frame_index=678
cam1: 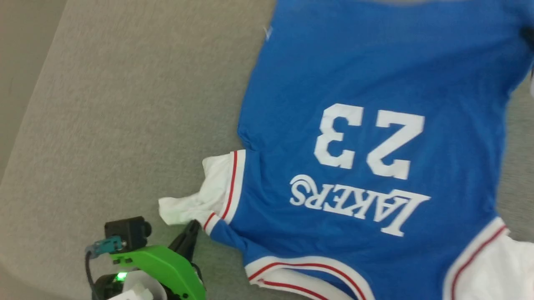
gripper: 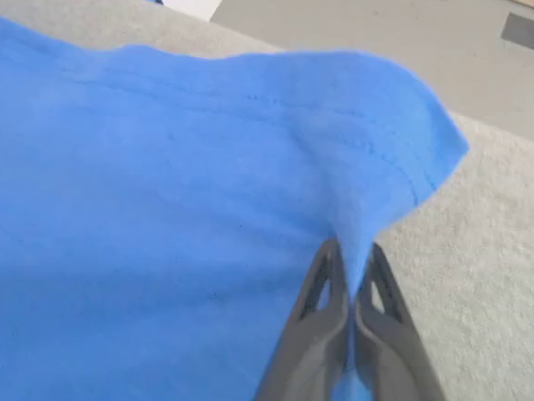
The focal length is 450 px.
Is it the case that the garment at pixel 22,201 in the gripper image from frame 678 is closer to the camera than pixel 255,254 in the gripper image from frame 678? No
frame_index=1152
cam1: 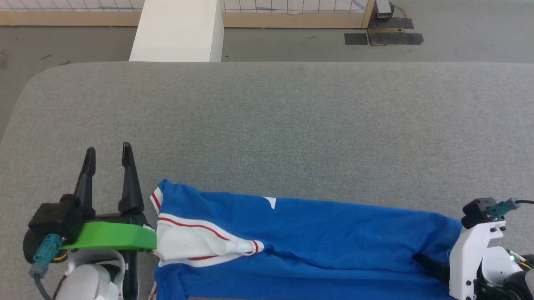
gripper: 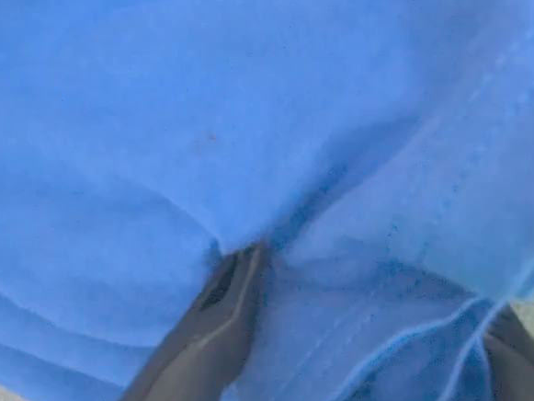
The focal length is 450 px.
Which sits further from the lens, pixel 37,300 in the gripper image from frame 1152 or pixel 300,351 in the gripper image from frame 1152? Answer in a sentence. Between pixel 37,300 in the gripper image from frame 1152 and pixel 300,351 in the gripper image from frame 1152, the one that lies farther from the camera is pixel 37,300 in the gripper image from frame 1152.
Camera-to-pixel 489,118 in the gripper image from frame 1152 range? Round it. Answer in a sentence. Pixel 489,118 in the gripper image from frame 1152 has a depth from the camera of 3 in.
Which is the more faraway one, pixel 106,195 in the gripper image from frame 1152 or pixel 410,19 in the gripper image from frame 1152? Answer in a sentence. Of pixel 106,195 in the gripper image from frame 1152 and pixel 410,19 in the gripper image from frame 1152, the one farther from the camera is pixel 106,195 in the gripper image from frame 1152.
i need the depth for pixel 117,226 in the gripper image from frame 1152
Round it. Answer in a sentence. Looking through the camera, pixel 117,226 in the gripper image from frame 1152 is about 5 in away.
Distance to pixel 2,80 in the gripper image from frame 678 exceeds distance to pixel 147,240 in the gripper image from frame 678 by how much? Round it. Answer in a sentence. Along the optical axis, pixel 2,80 in the gripper image from frame 678 lies beyond pixel 147,240 in the gripper image from frame 678 by 2 in.
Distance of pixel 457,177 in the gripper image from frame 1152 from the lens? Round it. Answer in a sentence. The distance from the camera to pixel 457,177 in the gripper image from frame 1152 is 3 in.
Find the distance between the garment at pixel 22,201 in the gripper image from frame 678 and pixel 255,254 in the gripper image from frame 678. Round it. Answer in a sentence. Between the garment at pixel 22,201 in the gripper image from frame 678 and pixel 255,254 in the gripper image from frame 678, the distance is 4 in.
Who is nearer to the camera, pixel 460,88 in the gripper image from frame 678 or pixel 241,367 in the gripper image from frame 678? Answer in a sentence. Looking at pixel 460,88 in the gripper image from frame 678 and pixel 241,367 in the gripper image from frame 678, the camera sits closer to pixel 241,367 in the gripper image from frame 678.
